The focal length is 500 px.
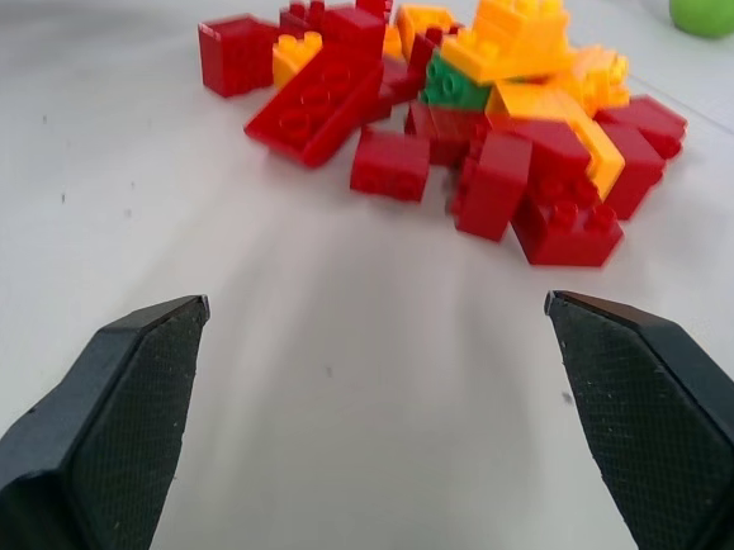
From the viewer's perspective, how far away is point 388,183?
19.9 centimetres

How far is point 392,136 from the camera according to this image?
0.207 metres

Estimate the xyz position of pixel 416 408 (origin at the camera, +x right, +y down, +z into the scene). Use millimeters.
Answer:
(14, 38, 144)

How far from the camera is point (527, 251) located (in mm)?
190

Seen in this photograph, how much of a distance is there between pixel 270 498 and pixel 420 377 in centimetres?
5.5

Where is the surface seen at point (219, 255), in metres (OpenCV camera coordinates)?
(-0.050, -0.007, 0.172)

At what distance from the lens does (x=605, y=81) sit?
23.8 cm

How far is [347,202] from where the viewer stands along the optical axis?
7.94 inches

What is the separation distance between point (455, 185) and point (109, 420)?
17.8 cm

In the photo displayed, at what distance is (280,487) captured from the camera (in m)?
0.122

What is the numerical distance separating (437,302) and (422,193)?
0.165ft

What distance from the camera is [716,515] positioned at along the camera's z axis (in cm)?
6.0

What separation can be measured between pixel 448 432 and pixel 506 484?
0.065ft

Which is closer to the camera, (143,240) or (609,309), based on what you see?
(609,309)

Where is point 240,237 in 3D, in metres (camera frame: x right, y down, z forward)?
(-0.045, -0.013, 0.179)

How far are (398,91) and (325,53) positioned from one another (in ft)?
0.142

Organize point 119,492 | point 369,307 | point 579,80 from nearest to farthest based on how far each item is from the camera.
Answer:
point 119,492 < point 369,307 < point 579,80

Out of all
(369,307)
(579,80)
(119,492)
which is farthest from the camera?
(579,80)

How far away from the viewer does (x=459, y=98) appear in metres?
0.233

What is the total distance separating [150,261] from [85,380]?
10.6cm

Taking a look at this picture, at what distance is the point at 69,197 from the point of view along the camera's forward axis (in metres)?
0.180

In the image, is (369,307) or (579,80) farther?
(579,80)

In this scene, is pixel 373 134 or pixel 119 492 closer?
pixel 119 492
